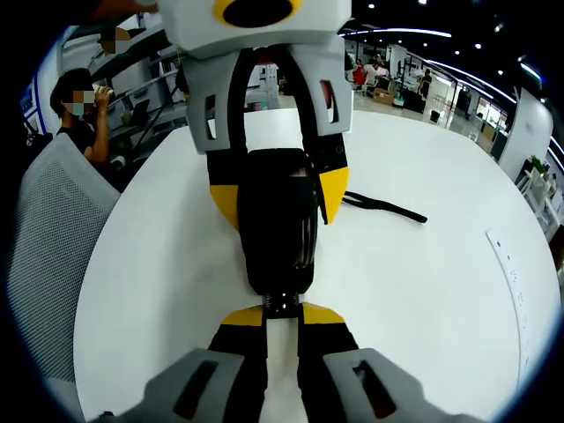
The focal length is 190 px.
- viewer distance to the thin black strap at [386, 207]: 18.2 centimeters
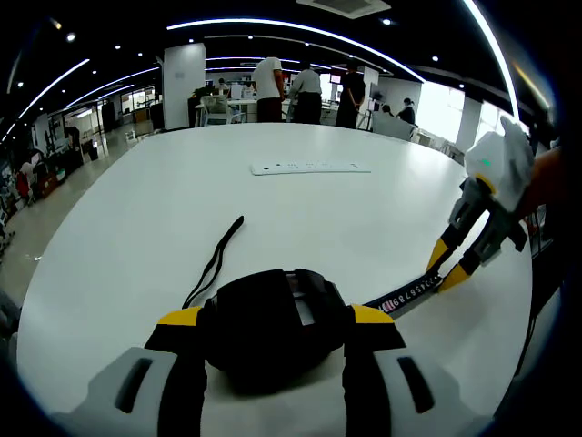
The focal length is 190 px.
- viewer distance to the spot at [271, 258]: 20.4 centimeters
